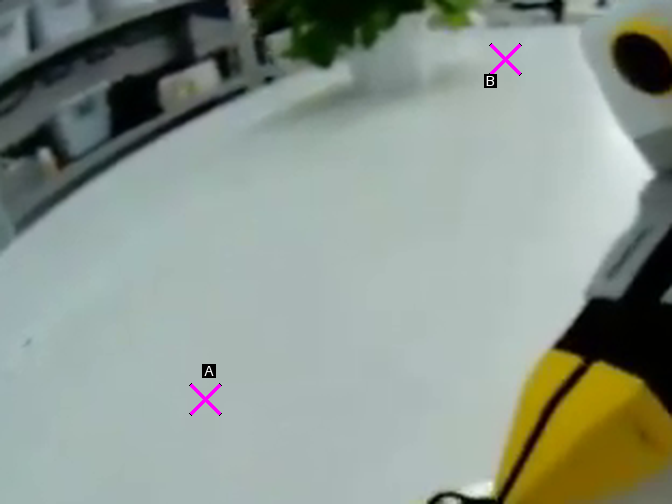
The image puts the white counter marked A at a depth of 22.0 centimeters.
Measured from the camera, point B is 83.8 centimeters away.
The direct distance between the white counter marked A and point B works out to 86.9 centimeters.
